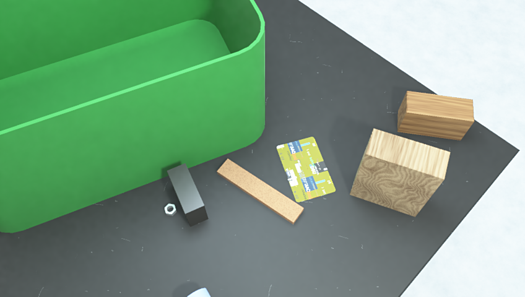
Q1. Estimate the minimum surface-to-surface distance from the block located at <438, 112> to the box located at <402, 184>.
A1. 3.1 inches

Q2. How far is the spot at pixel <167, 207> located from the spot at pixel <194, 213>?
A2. 2.1 inches

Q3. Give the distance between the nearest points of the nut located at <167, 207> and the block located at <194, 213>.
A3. 0.3 inches

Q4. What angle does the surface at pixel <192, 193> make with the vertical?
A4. 90 deg

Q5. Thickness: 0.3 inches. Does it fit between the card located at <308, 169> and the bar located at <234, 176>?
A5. No

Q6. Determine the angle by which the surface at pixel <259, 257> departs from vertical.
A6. 90 deg

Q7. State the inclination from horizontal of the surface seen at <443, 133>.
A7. 90 deg

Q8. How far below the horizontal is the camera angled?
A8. 61 deg

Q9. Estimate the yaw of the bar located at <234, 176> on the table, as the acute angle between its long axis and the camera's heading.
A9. 53 deg

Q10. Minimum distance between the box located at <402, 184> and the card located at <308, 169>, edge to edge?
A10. 0.7 inches

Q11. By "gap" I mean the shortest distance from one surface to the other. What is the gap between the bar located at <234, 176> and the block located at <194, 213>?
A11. 1.4 inches

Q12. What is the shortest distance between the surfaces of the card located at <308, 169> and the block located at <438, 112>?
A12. 4.4 inches

